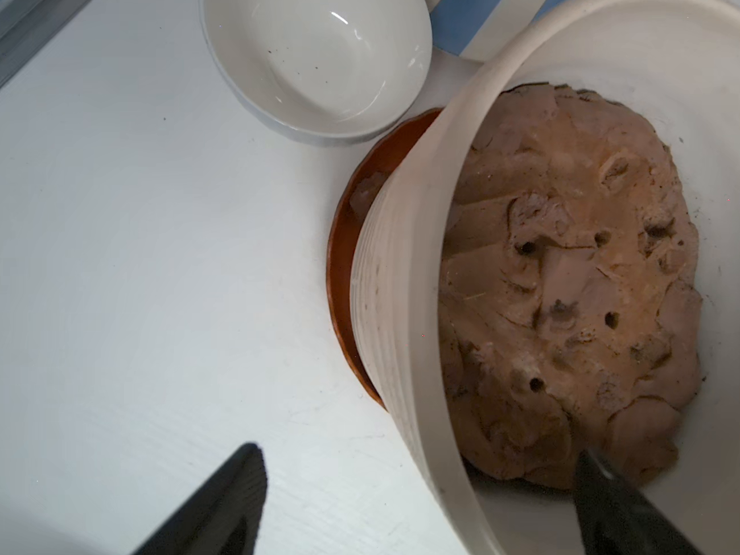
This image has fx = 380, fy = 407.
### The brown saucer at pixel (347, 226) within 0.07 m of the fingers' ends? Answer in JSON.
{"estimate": false}

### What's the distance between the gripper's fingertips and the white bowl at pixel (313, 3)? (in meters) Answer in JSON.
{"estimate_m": 0.246}

